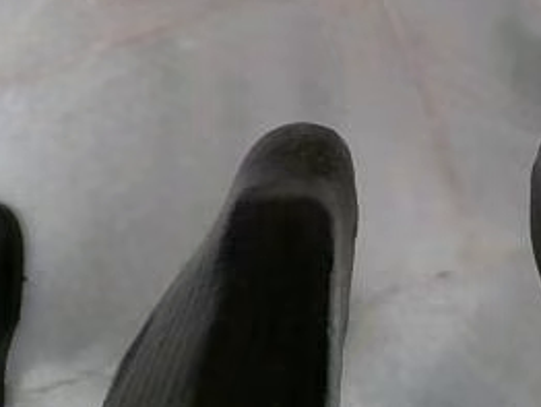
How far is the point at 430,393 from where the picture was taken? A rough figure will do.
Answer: 26 inches
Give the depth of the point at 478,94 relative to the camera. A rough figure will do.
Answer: 27 inches
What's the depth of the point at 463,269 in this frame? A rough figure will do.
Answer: 27 inches
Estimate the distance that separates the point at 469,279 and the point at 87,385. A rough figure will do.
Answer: 12 inches
